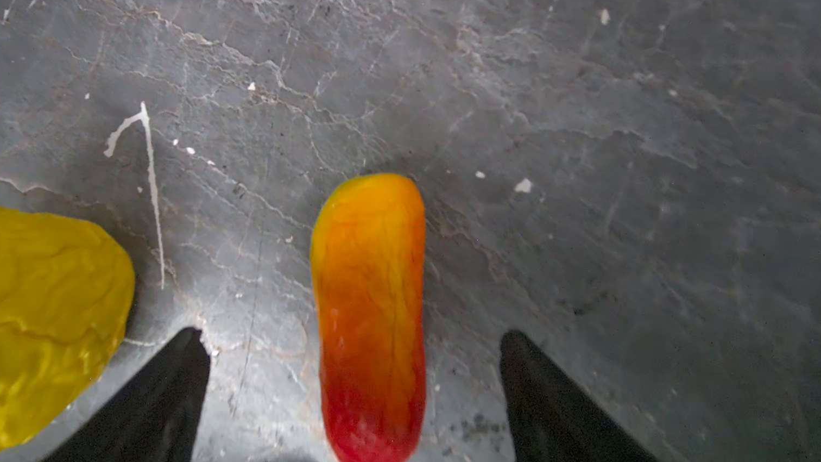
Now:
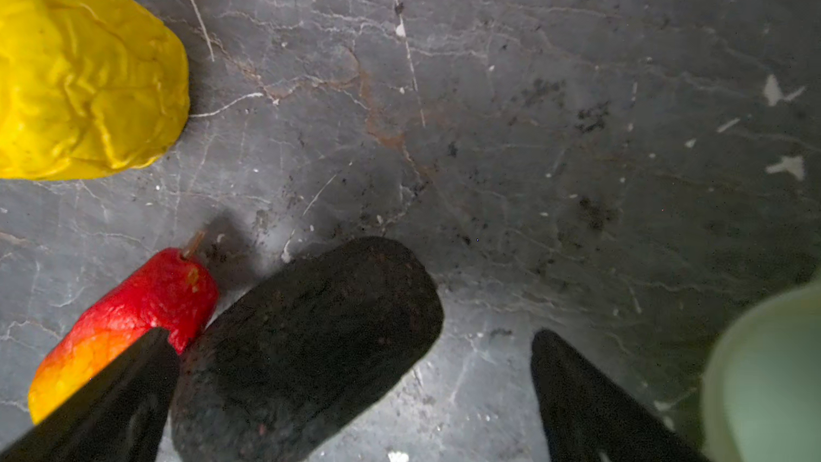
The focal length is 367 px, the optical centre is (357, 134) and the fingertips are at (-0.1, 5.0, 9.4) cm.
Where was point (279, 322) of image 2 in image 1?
out of view
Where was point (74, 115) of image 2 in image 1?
out of view
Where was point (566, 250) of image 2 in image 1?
out of view
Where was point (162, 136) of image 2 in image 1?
[79, 391]
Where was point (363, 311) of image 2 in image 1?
out of view
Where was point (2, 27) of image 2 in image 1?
out of view
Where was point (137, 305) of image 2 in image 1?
out of view
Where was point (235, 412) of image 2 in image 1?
out of view
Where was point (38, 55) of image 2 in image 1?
out of view
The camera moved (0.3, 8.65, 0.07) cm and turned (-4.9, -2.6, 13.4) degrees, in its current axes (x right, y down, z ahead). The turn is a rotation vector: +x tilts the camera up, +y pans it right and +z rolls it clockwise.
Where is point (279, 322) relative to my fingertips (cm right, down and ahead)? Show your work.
Same point in image 1: out of view, so can't triangulate
Estimated depth ≈ 10.7 cm
Right of the camera ≈ -2.3 cm
Down from the camera ≈ 5.1 cm
Offset = (right, down, depth) − fingertips = (-2.3, 5.1, 10.7) − (-0.1, 5.0, 9.4) = (-2.2, 0.1, 1.3) cm
Between the fingers? maybe
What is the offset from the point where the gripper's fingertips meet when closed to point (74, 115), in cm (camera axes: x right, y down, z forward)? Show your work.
Same point in image 1: out of view, so can't triangulate
Estimated depth ≈ 10.0 cm
Right of the camera = (x − centre x) × depth ÷ focal length = (74 − 357) × 10.0 ÷ 367 = -7.7 cm
Down from the camera = (y − centre y) × depth ÷ focal length = (115 − 134) × 10.0 ÷ 367 = -0.5 cm
Offset = (right, down, depth) − fingertips = (-7.7, -0.5, 10.0) − (-0.1, 5.0, 9.4) = (-7.6, -5.5, 0.6) cm
Between the fingers? no
